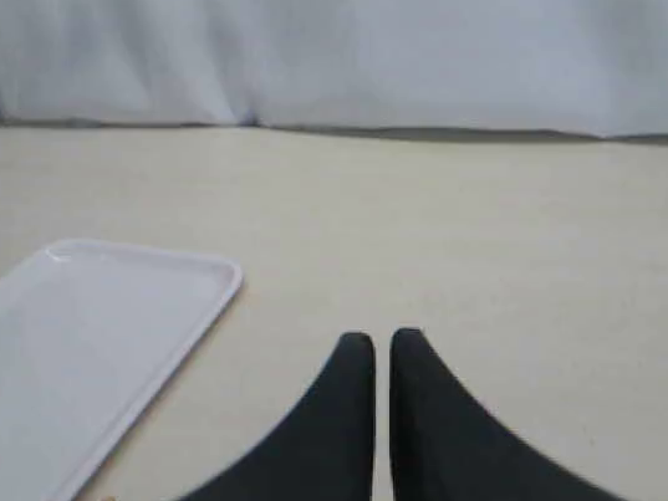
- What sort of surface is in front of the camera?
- A pale, flat tabletop
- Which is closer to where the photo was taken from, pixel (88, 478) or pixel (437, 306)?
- The closer one is pixel (88, 478).
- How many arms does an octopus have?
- An octopus has eight arms.
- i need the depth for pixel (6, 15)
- Pixel (6, 15) sits about 742mm away.
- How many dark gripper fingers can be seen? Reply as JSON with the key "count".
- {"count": 2}
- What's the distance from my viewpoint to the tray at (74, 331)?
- 456mm or so.
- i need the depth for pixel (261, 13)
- Looks like 661mm.
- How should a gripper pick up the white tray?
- Pinch its raised rim, keeping it level
